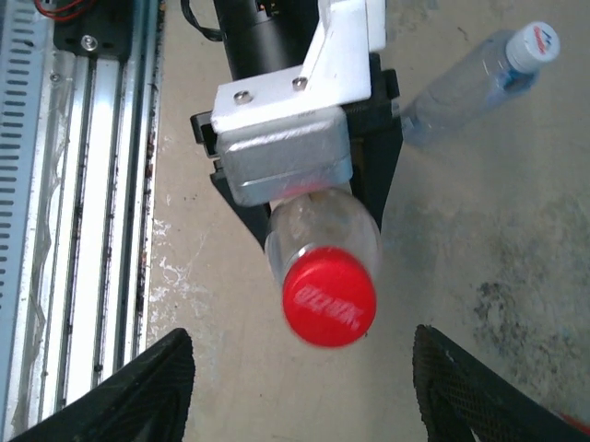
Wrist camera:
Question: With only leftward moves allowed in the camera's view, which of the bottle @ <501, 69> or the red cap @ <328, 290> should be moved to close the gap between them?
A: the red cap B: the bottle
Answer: B: the bottle

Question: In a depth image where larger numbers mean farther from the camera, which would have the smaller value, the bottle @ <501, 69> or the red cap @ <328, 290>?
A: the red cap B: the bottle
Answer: A: the red cap

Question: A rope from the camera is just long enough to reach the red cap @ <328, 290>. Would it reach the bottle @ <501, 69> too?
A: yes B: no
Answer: B: no

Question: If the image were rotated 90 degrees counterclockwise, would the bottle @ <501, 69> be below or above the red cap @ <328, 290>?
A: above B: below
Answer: A: above

